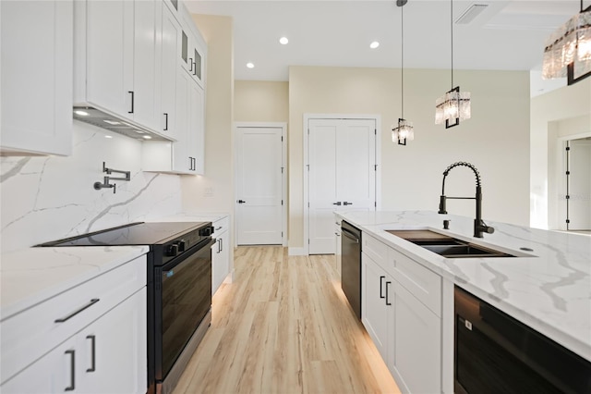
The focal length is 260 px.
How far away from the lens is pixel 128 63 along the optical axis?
1.62 metres

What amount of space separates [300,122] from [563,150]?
762 cm

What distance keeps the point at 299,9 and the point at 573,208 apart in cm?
895

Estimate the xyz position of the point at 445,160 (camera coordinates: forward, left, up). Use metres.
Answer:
(4.89, -2.86, 0.70)

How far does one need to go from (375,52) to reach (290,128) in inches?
72.8

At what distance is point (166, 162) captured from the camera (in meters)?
2.41

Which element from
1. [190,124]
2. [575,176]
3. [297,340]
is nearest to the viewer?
[297,340]

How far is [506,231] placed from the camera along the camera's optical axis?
1.73 metres

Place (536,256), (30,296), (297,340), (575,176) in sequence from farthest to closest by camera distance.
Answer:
(575,176) > (297,340) > (536,256) > (30,296)

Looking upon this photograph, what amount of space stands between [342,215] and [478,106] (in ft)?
13.7

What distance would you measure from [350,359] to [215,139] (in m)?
2.81

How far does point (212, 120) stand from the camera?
332 cm

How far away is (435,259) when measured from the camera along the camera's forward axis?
110 cm

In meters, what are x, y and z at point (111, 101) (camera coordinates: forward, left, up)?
(1.45, 1.04, 0.54)

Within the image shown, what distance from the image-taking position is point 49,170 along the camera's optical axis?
1.46 m

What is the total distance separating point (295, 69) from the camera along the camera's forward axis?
4.62 m

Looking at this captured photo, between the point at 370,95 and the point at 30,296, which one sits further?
the point at 370,95

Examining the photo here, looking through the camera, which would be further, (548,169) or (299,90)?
(548,169)

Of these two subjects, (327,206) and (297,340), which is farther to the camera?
(327,206)

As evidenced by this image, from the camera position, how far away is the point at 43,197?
1427 millimetres

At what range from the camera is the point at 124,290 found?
1.17 m

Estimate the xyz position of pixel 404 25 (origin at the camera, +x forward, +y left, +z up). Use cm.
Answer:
(356, -152, 238)

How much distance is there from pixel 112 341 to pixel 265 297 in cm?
193
